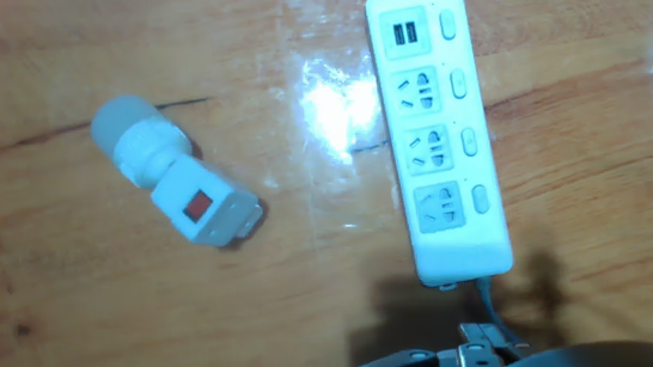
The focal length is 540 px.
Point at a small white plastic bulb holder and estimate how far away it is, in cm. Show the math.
Location: (209, 206)
Edge pixels: (100, 110), (244, 237)
Size in the image = sqrt((244 - 100)**2 + (237 - 110)**2) = 192 px
Real size ~ 12.8 cm
Depth = focal length * real size / size in the image = 540 * 12.8 / 192 = 36.0 cm
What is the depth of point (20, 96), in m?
0.404
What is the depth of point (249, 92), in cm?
41.2
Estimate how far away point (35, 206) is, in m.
0.409
